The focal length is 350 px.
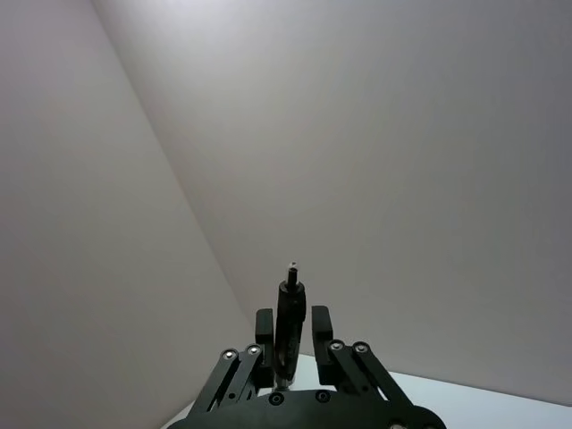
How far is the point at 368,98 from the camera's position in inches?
18.88

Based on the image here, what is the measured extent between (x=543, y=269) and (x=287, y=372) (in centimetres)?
39.2

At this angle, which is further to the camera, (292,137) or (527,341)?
(292,137)

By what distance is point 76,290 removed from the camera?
741 mm

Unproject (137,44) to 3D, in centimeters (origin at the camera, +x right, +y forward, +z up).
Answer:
(-36.2, 86.0, 42.1)

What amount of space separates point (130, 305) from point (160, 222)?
209 mm

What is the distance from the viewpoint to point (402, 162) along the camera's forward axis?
1.587 ft

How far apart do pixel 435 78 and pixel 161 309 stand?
30.31 inches

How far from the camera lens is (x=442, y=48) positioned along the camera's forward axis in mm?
388

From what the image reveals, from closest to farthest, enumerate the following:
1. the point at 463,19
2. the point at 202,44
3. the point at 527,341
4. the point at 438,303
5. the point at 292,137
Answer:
the point at 463,19
the point at 527,341
the point at 438,303
the point at 292,137
the point at 202,44

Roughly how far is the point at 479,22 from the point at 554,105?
11.0 cm

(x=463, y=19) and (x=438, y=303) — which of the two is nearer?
(x=463, y=19)

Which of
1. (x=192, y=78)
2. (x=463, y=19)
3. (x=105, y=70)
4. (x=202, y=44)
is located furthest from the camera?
(x=105, y=70)

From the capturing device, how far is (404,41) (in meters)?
0.41

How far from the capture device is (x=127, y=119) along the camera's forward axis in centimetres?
85.6

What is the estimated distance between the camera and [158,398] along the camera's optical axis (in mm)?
834

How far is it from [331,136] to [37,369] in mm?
713

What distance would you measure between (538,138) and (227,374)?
1.275 feet

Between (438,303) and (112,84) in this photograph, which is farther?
(112,84)

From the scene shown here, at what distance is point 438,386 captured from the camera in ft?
1.98

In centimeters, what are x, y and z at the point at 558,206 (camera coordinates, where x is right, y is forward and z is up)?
(29.3, 37.3, 0.9)

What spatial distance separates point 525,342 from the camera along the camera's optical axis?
0.47 m

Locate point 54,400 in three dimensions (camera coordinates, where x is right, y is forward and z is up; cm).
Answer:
(-45.9, 69.5, -37.1)
